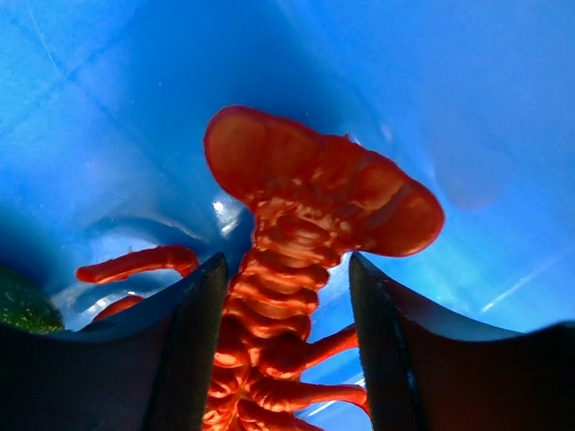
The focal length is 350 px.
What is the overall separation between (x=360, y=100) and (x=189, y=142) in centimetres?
6.3

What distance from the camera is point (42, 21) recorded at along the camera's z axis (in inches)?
3.89

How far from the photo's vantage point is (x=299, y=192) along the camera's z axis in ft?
0.375

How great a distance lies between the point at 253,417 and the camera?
0.469 feet

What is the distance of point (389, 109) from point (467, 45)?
0.111 feet

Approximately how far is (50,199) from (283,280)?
0.090 meters

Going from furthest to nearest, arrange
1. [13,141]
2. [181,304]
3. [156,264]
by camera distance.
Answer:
[156,264]
[13,141]
[181,304]

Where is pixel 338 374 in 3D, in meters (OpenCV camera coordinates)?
(0.030, 0.096, 0.207)

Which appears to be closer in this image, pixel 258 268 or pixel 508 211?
pixel 258 268

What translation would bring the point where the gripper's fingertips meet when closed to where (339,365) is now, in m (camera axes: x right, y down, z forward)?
(0.032, 0.072, 0.055)

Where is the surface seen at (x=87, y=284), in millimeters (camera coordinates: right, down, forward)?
(-85, 30, 147)

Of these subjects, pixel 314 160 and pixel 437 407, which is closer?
pixel 437 407

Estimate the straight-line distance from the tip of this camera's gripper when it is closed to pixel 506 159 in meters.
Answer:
0.105

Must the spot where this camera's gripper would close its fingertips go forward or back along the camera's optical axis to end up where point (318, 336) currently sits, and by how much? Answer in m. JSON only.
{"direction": "forward", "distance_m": 0.041}

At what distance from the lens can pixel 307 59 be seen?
116 mm

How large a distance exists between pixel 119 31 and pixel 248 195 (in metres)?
0.062

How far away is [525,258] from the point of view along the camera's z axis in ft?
0.613

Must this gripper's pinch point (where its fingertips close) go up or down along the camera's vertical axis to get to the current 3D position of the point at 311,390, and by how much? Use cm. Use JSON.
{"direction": "down", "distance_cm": 5.7}

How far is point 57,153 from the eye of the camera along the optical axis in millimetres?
118

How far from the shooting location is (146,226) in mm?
139

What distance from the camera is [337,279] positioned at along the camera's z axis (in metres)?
0.171

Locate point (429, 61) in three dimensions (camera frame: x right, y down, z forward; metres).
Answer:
(0.050, -0.054, 0.123)

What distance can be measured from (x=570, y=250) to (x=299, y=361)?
0.165 meters

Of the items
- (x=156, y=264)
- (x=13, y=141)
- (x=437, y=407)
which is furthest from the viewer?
(x=156, y=264)

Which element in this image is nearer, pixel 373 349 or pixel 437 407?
pixel 437 407

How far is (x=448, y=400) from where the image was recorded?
0.199 feet

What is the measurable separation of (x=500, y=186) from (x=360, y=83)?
8.7cm
